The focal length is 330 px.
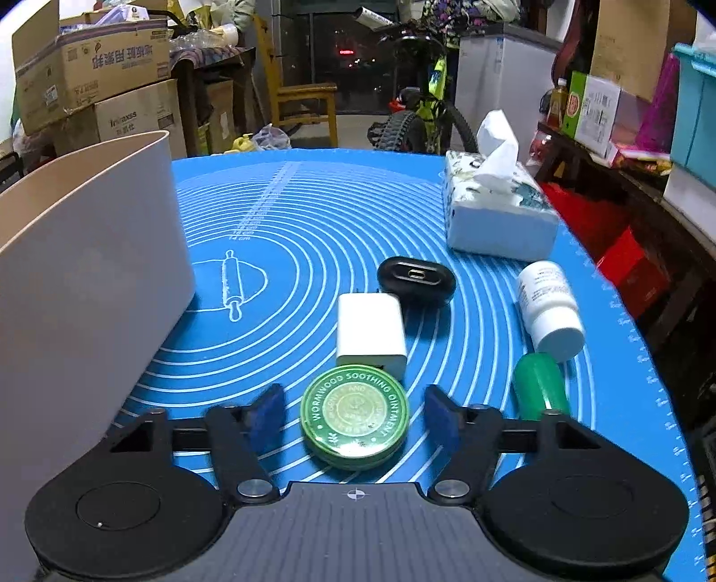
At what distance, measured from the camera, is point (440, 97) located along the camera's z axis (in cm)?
89.4

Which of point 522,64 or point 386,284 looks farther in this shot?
point 522,64

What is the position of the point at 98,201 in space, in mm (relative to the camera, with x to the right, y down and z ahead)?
(-112, -48, 106)

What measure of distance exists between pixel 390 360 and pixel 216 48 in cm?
148.0

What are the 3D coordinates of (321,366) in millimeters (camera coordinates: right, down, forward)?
(-20, 29, 185)

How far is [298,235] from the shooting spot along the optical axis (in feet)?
0.942

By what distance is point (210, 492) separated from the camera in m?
0.052

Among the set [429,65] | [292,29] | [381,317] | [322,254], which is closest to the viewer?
[381,317]

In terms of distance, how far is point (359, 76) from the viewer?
8.086ft

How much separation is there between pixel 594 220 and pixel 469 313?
843mm

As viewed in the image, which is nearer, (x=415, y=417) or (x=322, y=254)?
(x=415, y=417)

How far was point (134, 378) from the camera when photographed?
0.157m

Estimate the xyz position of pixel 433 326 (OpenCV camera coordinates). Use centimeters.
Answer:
(4.8, 0.8, 20.8)

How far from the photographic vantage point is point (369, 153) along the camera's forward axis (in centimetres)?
46.7

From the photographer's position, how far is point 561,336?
165 millimetres

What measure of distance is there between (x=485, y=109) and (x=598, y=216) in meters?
0.745

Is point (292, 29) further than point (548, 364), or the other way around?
point (292, 29)

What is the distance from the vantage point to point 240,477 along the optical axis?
0.060 meters

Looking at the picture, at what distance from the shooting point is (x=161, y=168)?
0.470 feet

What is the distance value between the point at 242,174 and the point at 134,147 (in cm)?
25.4

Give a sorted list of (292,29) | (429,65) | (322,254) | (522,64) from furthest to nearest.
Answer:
(292,29) → (522,64) → (429,65) → (322,254)

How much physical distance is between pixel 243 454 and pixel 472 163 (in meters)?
0.312

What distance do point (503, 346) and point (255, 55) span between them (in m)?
1.963
